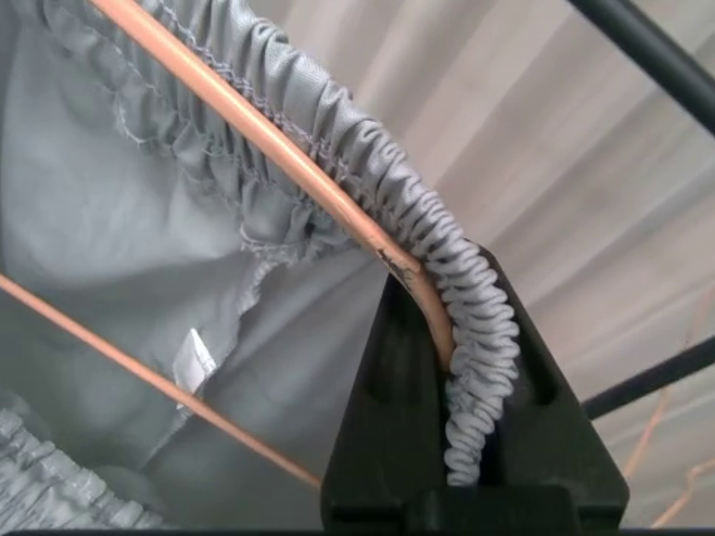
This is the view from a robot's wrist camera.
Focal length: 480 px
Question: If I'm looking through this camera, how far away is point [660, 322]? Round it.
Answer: 106 centimetres

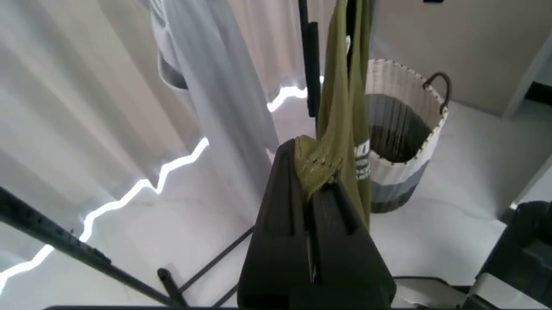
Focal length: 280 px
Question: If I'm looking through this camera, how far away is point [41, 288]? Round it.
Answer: 113 centimetres

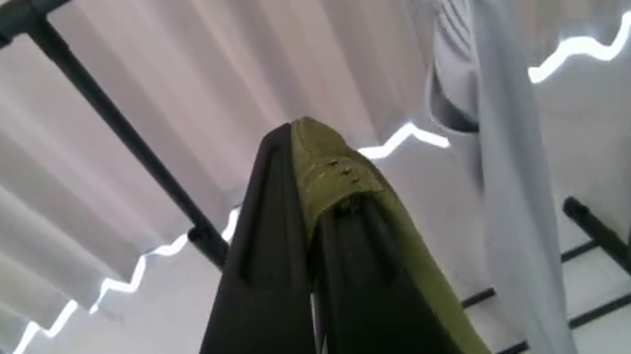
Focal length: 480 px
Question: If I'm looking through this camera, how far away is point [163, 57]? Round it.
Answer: 118 centimetres

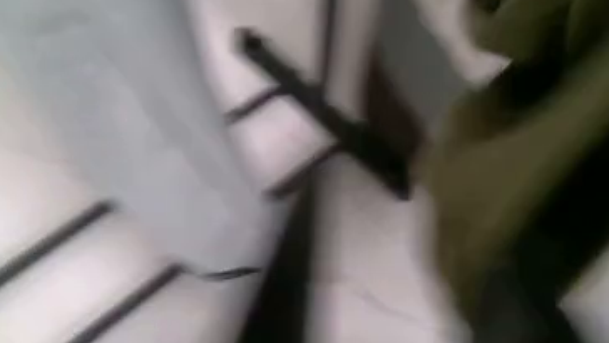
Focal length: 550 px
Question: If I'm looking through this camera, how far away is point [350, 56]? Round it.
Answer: 93 centimetres

